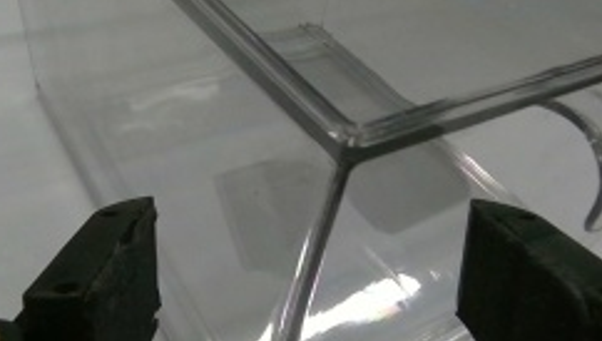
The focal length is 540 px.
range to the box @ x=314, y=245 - 69 mm
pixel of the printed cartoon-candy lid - not visible
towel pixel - not in view
